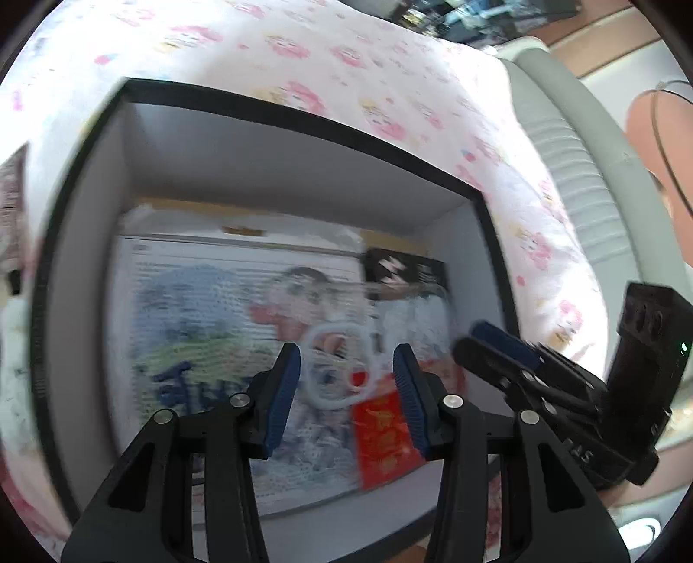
1. what depth is point x=190, y=331 at
11.8 centimetres
2. Check which of point x=538, y=313 and point x=189, y=446 is farther from the camera.
Point x=538, y=313
3. Please give distance of point x=190, y=331 from point x=310, y=91.
30.2 centimetres
4. Could you estimate how far point x=143, y=434 is from the camera?
6.1 centimetres
